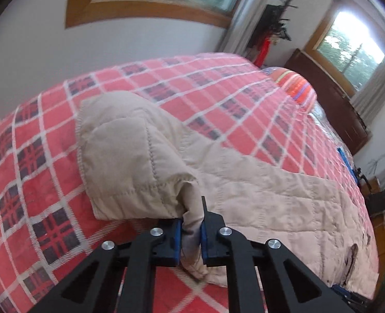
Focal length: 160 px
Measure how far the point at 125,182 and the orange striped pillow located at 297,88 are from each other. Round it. about 129cm
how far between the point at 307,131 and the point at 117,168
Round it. about 41cm
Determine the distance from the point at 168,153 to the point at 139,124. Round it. about 3cm
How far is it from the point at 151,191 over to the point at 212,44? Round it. about 162cm
